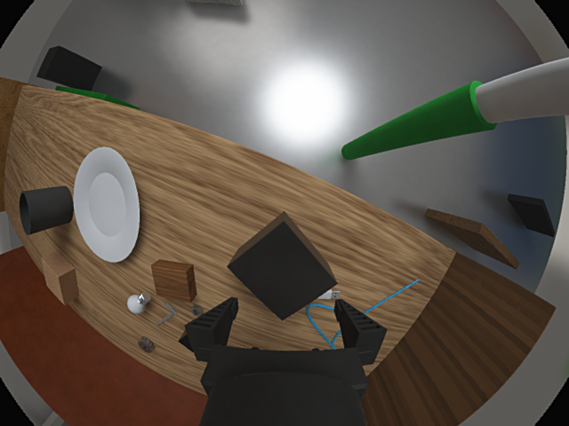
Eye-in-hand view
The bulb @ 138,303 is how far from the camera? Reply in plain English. Approximately 24.0 cm.
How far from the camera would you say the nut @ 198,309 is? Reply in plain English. Around 25.7 cm.
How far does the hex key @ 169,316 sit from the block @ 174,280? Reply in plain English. Straight line: 9.7 cm.
